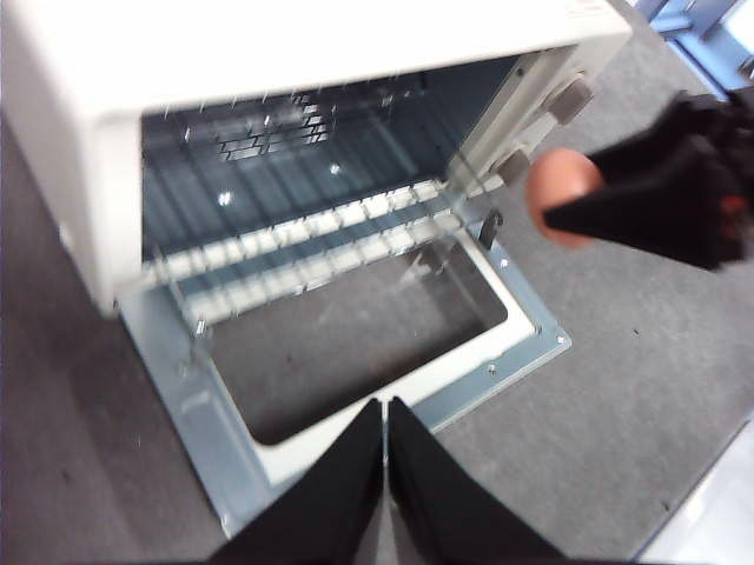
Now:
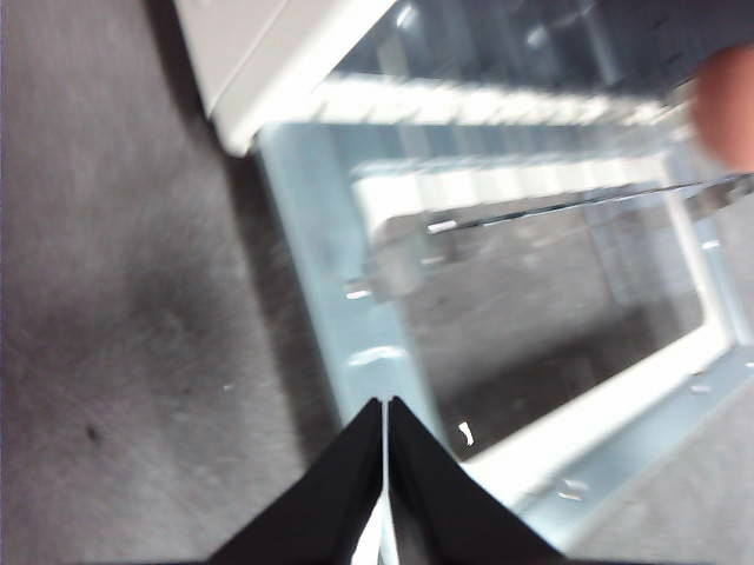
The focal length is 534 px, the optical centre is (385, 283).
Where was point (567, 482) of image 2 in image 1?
hidden
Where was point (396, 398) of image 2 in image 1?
on the gripper
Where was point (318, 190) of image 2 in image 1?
[157, 320]
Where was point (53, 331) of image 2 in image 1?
[39, 429]
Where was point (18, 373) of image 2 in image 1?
[24, 452]
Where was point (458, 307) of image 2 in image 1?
[302, 360]
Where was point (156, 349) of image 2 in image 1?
[94, 427]
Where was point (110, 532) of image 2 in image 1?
[79, 522]
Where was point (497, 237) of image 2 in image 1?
[332, 308]
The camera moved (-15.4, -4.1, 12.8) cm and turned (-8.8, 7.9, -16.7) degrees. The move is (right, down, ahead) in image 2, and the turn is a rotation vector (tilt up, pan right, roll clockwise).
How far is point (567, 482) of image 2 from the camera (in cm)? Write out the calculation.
In image 1: hidden, so can't triangulate
Depth by eye ≈ 20.9 cm
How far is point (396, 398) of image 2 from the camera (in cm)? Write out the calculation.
In image 1: it moves with the camera, so can't triangulate
Depth by eye ≈ 12.1 cm
